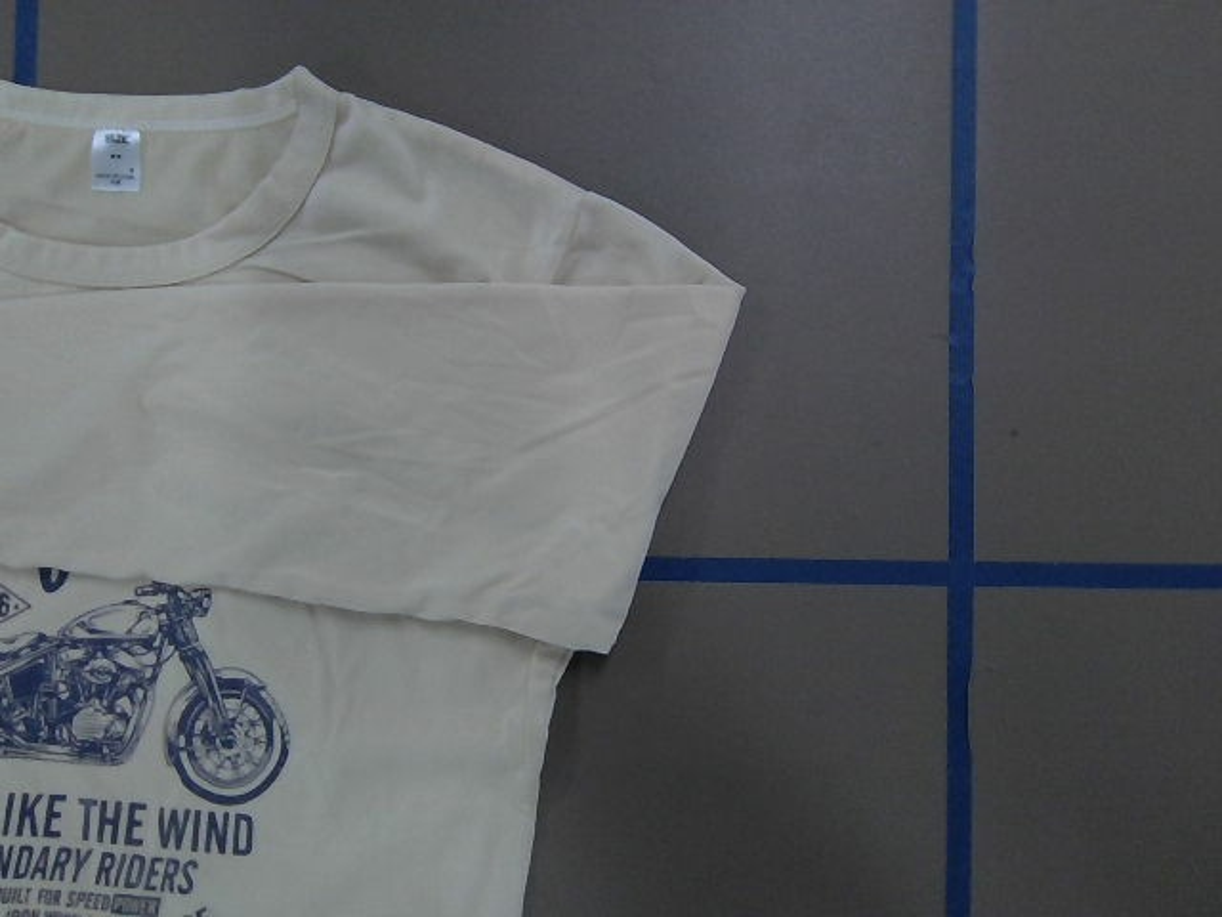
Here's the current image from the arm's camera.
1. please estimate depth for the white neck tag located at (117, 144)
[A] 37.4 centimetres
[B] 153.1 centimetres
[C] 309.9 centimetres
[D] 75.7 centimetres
[A]
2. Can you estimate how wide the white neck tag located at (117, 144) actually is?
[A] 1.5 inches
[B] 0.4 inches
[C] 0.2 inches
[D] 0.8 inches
[D]
